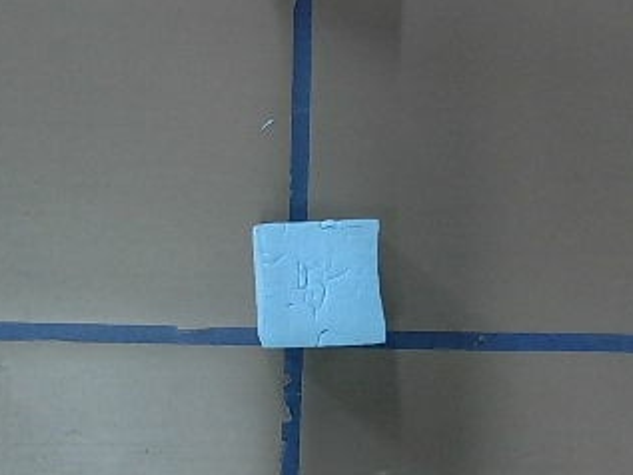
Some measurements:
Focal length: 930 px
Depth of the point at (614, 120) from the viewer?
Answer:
It's roughly 513 millimeters from the lens.
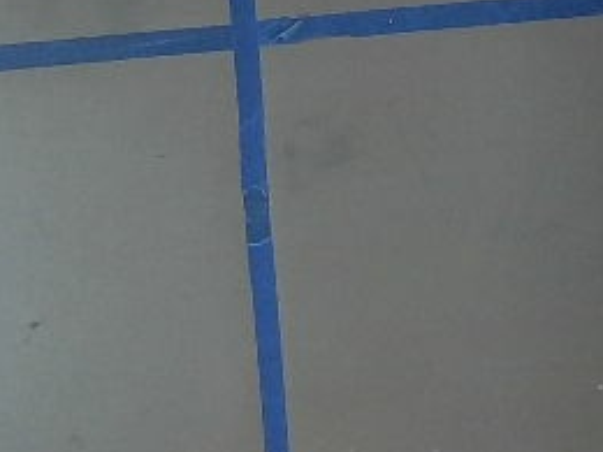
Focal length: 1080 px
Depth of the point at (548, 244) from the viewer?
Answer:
It's roughly 450 millimeters from the lens.
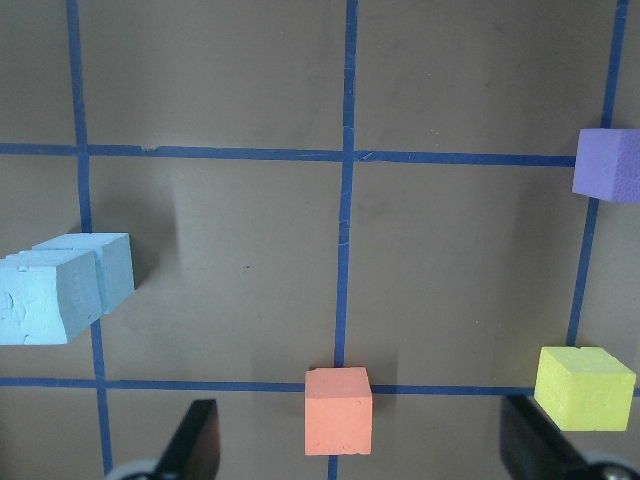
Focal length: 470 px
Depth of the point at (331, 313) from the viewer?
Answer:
It's roughly 467 millimeters from the lens.
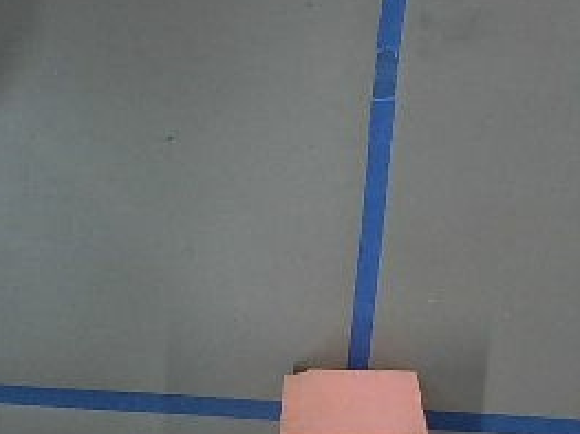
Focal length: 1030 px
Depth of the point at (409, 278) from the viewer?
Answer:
It's roughly 477 millimeters from the lens.
